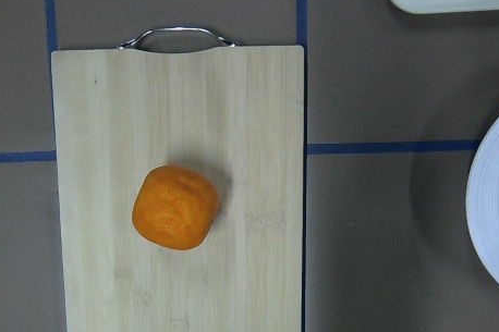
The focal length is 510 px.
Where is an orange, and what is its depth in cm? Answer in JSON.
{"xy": [178, 203], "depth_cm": 41.3}
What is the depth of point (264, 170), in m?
0.49
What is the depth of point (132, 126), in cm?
48.2
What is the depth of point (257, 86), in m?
0.48
